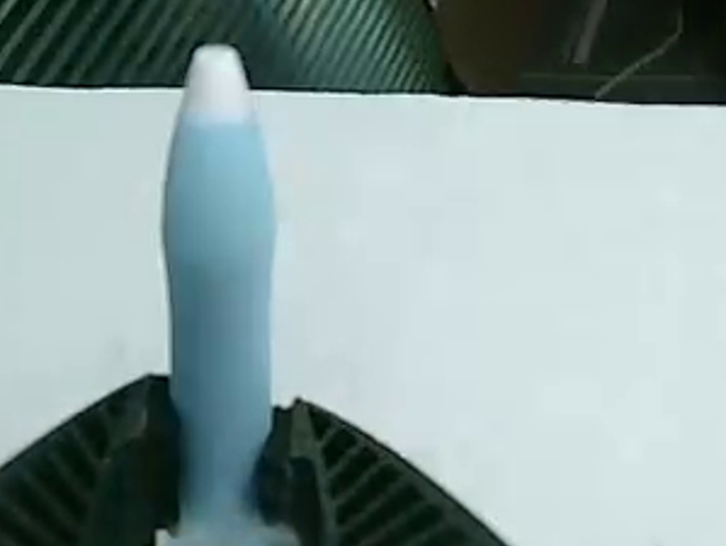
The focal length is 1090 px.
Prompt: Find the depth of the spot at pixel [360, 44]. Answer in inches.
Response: 46.9

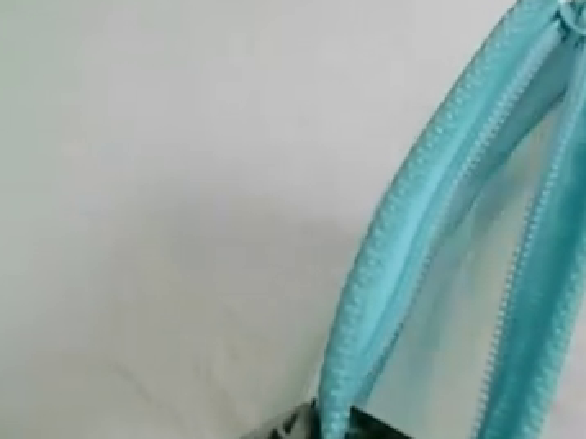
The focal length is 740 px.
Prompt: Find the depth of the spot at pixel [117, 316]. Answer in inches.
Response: 14.4

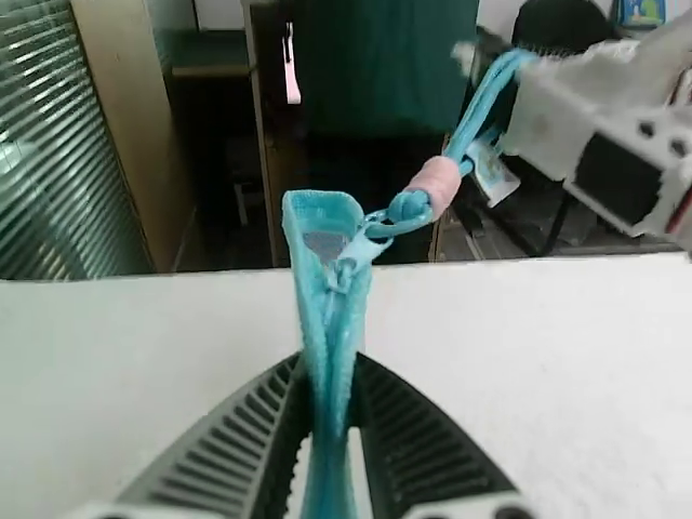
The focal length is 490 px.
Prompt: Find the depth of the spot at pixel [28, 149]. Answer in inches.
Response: 32.7

